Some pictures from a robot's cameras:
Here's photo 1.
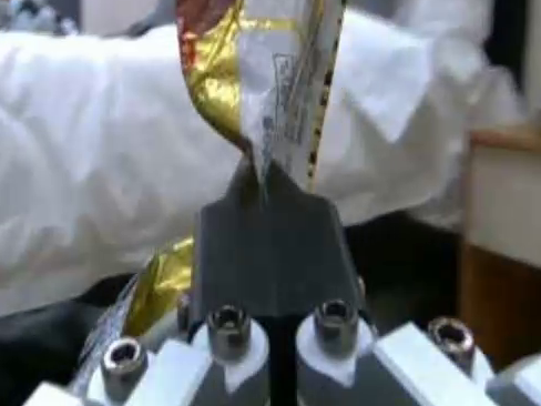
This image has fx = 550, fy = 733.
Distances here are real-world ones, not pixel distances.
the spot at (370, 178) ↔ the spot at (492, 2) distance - 54.2 centimetres
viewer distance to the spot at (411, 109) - 86.3 centimetres
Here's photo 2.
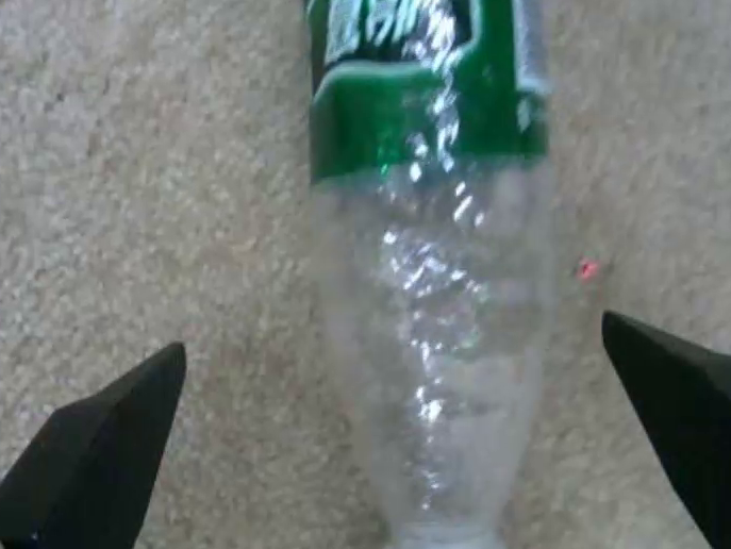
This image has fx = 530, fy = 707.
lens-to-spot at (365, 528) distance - 14.5 centimetres
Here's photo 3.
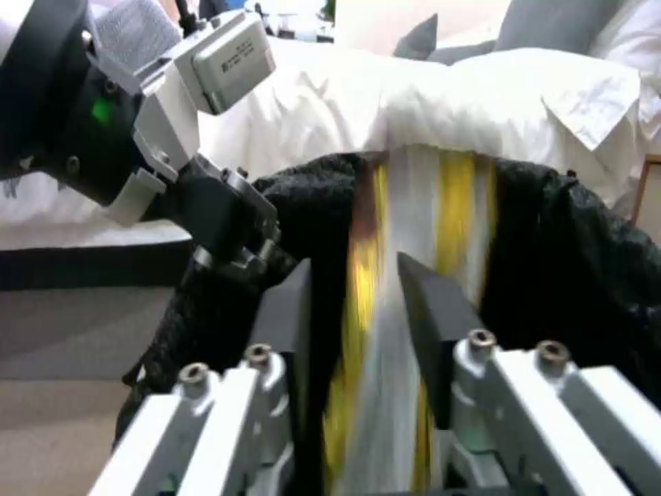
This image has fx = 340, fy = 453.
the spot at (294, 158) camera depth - 62.1 centimetres
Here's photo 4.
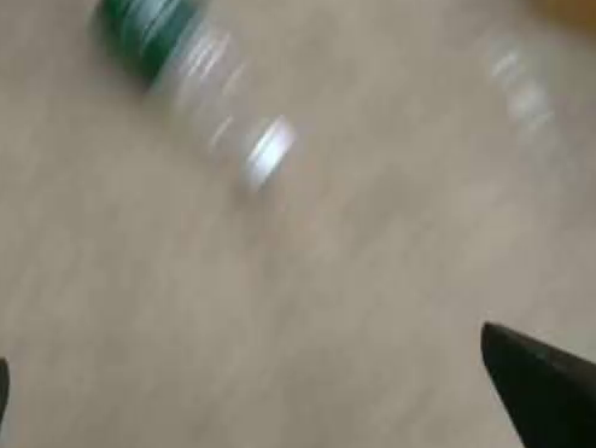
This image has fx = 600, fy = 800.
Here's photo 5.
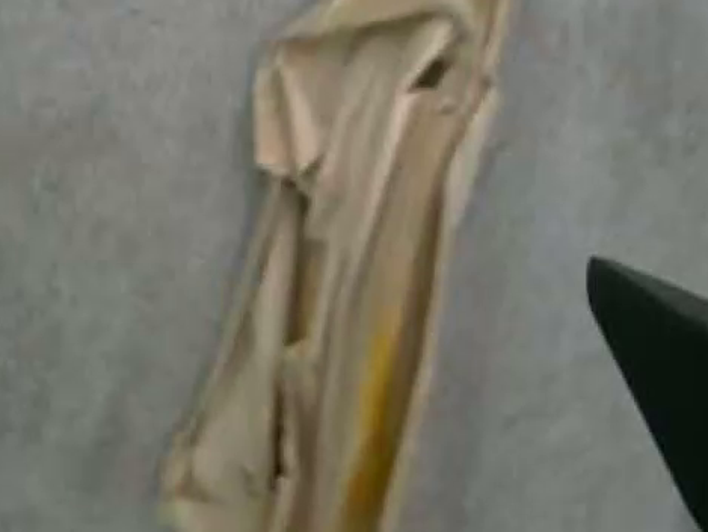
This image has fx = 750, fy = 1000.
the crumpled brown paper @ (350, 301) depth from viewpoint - 23.0 centimetres
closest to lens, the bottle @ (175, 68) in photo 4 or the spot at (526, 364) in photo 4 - the spot at (526, 364) in photo 4
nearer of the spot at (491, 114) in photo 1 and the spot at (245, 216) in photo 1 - the spot at (245, 216) in photo 1
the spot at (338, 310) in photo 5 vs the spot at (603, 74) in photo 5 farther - the spot at (603, 74) in photo 5
